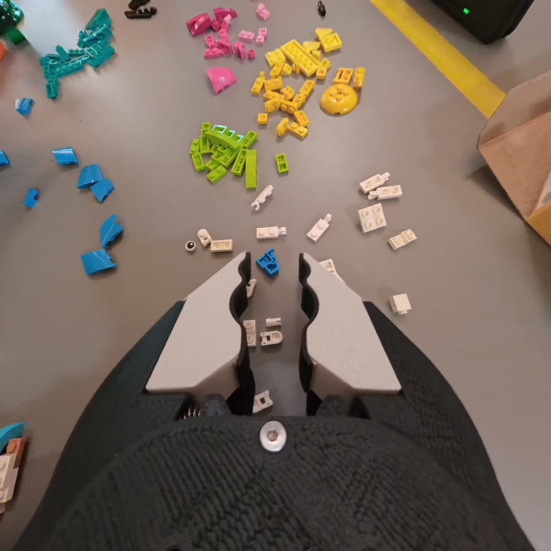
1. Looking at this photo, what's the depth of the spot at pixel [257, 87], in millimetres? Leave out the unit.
214
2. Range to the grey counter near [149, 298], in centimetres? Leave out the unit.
17.1
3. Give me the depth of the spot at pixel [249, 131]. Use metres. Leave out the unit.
0.198
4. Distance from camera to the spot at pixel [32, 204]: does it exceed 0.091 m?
yep
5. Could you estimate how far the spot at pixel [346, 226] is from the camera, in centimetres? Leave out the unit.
16.7
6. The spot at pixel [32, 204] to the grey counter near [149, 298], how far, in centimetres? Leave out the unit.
15.8
